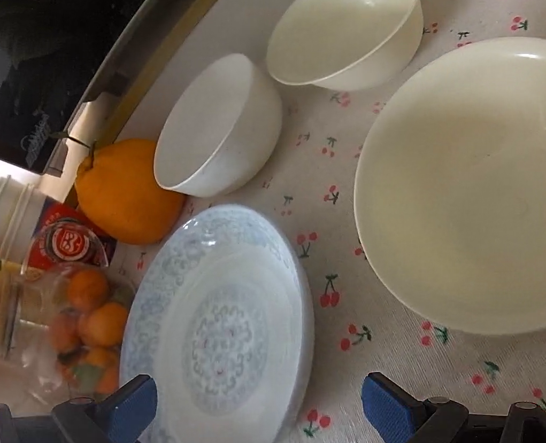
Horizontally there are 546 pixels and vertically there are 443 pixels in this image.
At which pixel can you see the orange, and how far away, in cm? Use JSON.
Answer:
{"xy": [128, 194], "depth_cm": 30.4}

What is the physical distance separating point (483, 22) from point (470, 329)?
18.2cm

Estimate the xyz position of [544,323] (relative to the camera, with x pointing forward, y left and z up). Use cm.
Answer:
(9.0, -7.6, -2.5)

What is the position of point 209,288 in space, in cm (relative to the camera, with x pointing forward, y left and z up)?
(26.9, 4.3, -4.5)

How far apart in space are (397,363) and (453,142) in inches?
3.94

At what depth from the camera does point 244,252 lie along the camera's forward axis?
0.822ft

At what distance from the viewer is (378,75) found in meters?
0.213

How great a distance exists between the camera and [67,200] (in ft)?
1.305

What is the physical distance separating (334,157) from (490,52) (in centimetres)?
11.8

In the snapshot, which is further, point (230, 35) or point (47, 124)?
point (230, 35)

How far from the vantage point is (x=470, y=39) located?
19.3 centimetres

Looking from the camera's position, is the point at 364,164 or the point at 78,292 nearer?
the point at 364,164

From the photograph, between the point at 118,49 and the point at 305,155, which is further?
the point at 118,49

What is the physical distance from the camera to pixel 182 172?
29.5 centimetres

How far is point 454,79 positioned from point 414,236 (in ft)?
0.228

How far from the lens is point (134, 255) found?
0.375 m

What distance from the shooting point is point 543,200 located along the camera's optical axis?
0.138m

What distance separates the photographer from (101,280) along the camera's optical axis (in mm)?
325
